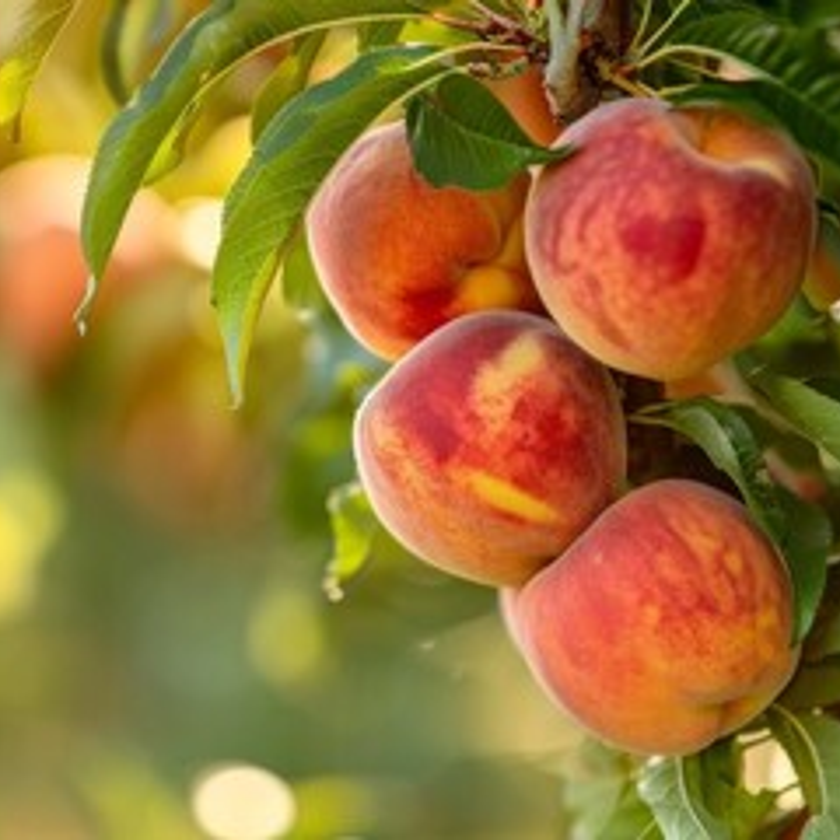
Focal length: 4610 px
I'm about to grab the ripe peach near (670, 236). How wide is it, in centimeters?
7.3 cm
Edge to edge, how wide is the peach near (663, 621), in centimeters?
6.8 cm
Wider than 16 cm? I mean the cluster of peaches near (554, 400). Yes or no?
no
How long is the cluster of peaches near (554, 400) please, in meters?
0.169 m
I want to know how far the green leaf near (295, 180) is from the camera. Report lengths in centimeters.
119.0 cm
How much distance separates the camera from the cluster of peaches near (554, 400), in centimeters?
116.9 cm
